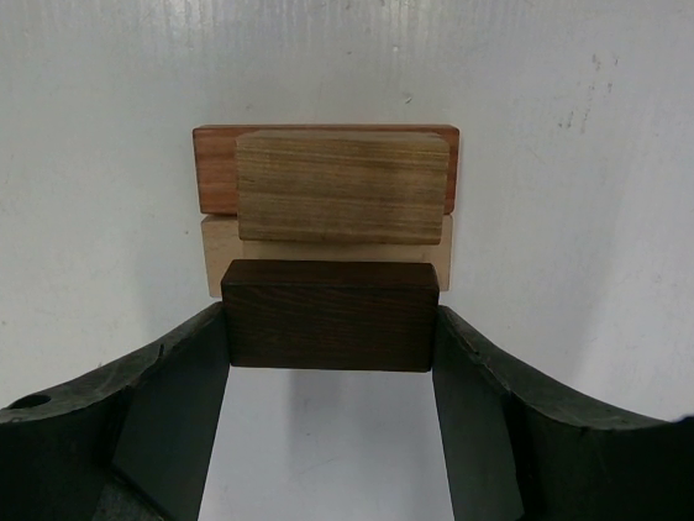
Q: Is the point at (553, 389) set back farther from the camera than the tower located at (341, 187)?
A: No
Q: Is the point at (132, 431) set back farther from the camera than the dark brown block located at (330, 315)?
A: No
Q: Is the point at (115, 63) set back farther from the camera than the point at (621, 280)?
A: No
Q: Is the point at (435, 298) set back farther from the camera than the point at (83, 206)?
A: No
